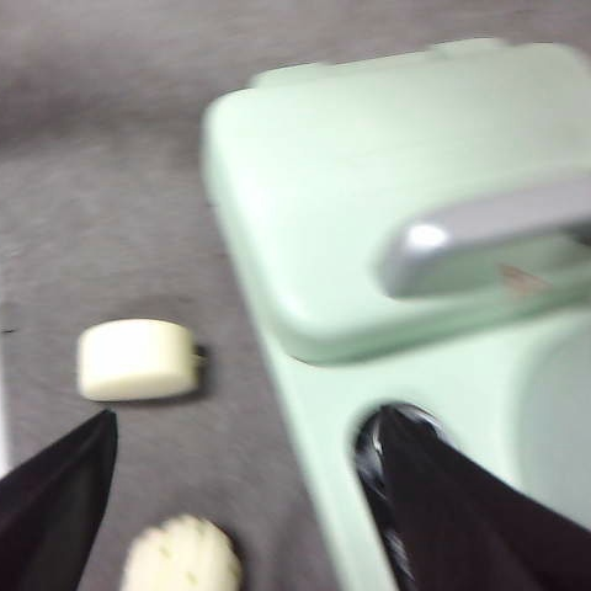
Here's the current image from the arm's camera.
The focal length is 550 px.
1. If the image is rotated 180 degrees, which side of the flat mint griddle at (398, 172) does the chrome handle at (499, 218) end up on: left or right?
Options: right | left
left
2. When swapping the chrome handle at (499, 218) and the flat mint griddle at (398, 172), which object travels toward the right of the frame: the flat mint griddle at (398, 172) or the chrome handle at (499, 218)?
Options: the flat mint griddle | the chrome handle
the flat mint griddle
